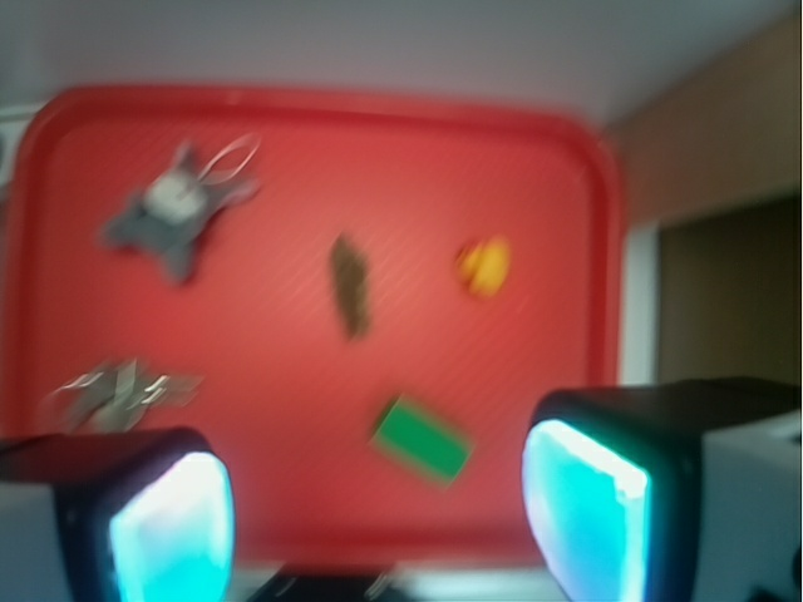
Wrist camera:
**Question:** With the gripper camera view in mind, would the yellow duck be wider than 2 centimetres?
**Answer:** yes

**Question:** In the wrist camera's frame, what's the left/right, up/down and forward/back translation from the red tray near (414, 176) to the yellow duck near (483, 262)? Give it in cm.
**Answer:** right: 4.2 centimetres / down: 6.1 centimetres / back: 1.9 centimetres

